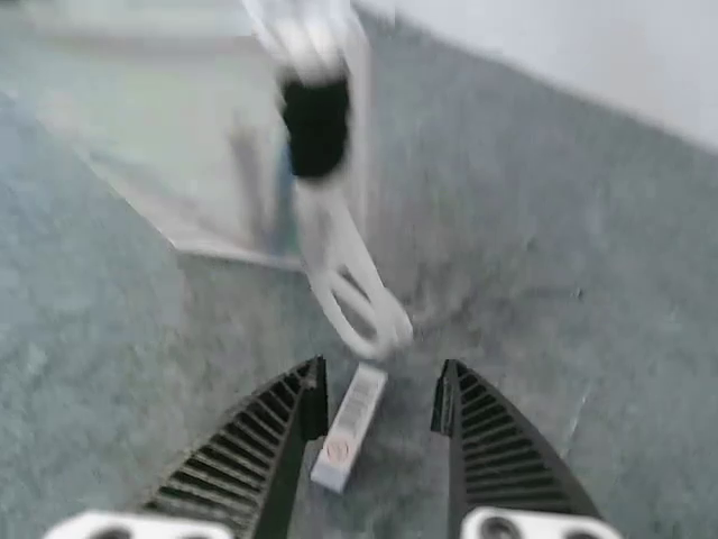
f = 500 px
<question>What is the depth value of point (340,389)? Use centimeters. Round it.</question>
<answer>about 26 centimeters</answer>
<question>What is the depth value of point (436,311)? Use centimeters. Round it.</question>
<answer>about 28 centimeters</answer>
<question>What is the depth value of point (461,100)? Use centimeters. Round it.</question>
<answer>about 37 centimeters</answer>
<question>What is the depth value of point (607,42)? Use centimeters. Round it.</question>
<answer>about 36 centimeters</answer>
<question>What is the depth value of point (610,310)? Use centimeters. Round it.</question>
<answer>about 27 centimeters</answer>
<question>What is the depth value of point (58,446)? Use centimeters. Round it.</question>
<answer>about 25 centimeters</answer>
